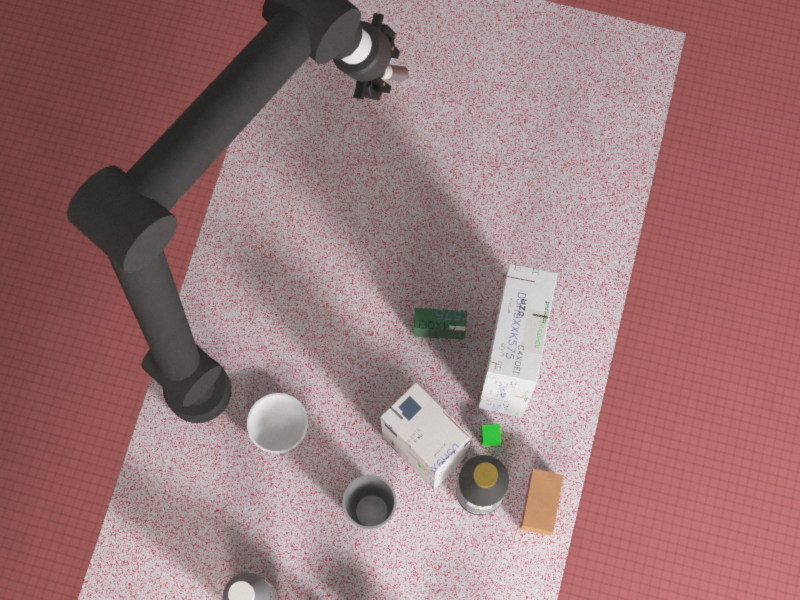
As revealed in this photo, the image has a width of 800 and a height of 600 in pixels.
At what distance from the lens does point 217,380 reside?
172.9cm

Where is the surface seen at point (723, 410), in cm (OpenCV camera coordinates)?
(67.0, 22.9, 262.0)

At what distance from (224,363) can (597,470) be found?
1.074 m

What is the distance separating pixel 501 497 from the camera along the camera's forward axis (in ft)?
5.279

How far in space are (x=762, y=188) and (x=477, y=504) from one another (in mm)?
1434

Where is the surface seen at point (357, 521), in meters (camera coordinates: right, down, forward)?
(-0.056, 0.291, 1.662)

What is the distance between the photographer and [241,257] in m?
1.816

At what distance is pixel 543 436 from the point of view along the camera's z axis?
1.738 m

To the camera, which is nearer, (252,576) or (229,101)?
(229,101)

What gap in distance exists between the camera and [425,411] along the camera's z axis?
5.220 ft

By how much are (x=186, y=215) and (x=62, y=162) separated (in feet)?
1.007

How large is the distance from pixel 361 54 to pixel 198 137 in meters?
0.258

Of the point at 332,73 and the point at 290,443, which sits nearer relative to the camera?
the point at 290,443

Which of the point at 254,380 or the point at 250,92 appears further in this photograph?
the point at 254,380

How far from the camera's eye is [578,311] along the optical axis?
1789 millimetres

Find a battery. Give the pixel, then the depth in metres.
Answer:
(395,73), 1.482 metres

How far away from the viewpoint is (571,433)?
1.738m

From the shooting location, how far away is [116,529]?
5.598 ft
